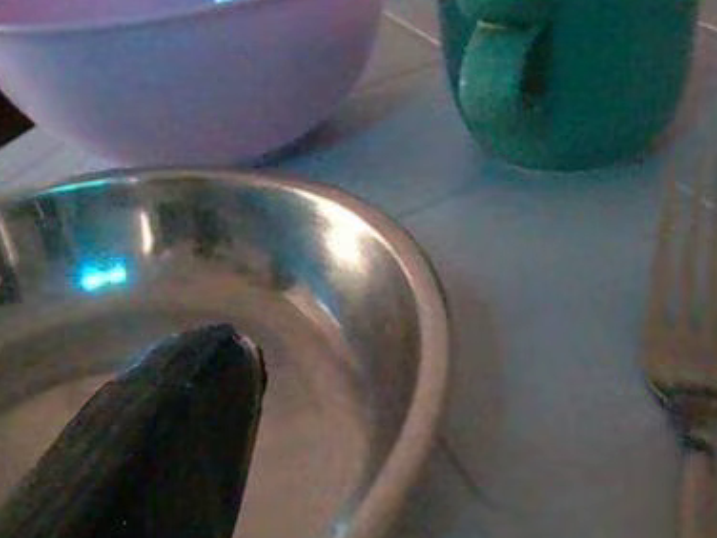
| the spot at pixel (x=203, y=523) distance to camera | 3.1 inches |
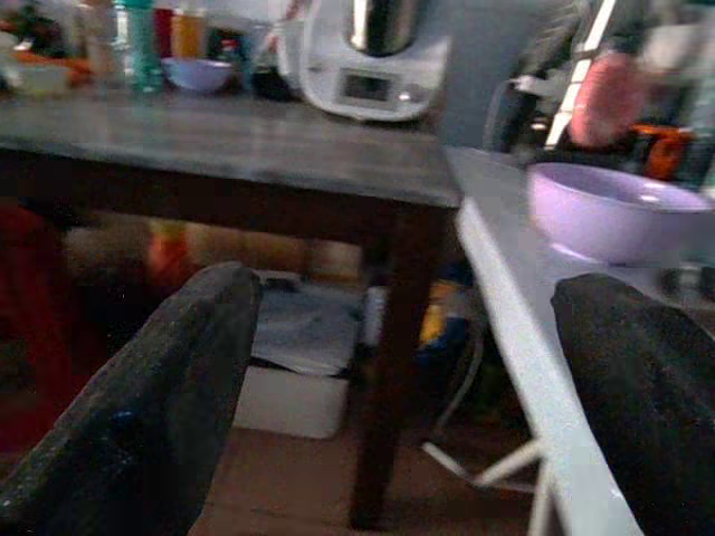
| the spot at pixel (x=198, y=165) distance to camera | 22.0 inches |
